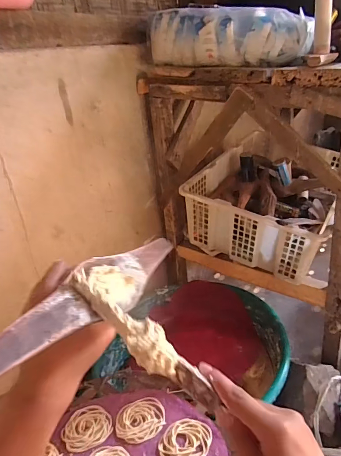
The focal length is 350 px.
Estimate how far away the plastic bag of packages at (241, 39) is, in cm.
77.3
